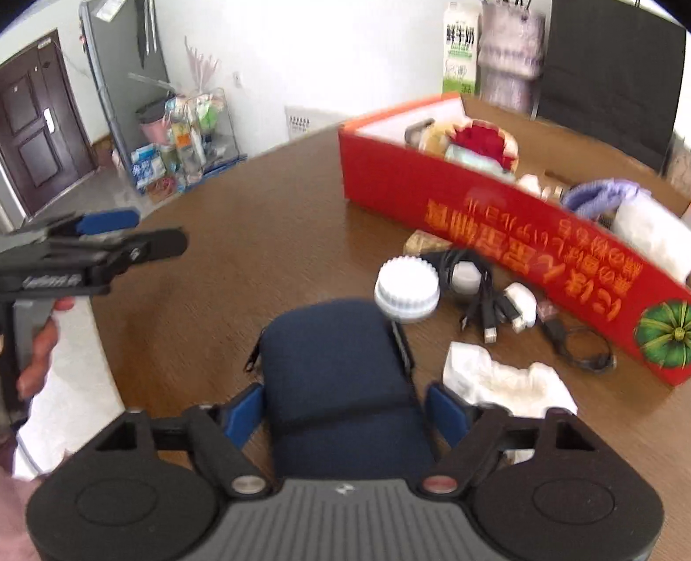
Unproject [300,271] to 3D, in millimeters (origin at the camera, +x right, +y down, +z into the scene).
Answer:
(-32, -7, 234)

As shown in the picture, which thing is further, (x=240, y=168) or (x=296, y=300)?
(x=240, y=168)

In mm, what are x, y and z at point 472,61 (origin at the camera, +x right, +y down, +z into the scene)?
(253, -453, 515)

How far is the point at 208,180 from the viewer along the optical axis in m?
0.37

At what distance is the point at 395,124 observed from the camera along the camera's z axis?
285 millimetres

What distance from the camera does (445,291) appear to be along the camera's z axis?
20.2cm

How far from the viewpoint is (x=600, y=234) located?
14.1 centimetres

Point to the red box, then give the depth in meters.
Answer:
(477, 206), 0.198 meters

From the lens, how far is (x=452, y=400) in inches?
4.15

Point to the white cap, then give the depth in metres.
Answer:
(407,289), 0.192 metres

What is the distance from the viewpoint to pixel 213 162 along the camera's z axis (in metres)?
1.64

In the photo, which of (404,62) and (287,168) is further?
(404,62)

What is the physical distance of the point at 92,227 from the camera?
0.676 feet

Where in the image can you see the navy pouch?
(337, 368)

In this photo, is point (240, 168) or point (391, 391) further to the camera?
point (240, 168)

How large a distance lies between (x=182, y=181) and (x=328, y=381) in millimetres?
2126

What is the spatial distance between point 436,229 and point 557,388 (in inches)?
5.81

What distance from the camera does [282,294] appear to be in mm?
219

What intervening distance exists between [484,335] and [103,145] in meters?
4.00

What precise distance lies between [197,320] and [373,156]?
0.576ft
